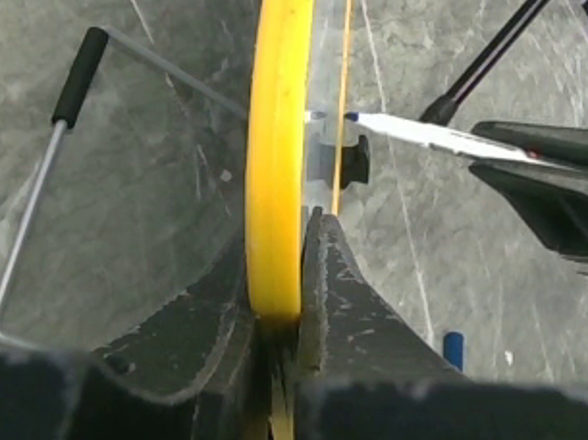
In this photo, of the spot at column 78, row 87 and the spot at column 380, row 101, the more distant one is the spot at column 380, row 101.
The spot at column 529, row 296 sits 21.7 inches from the camera.
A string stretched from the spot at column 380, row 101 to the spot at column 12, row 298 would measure 11.0 inches.
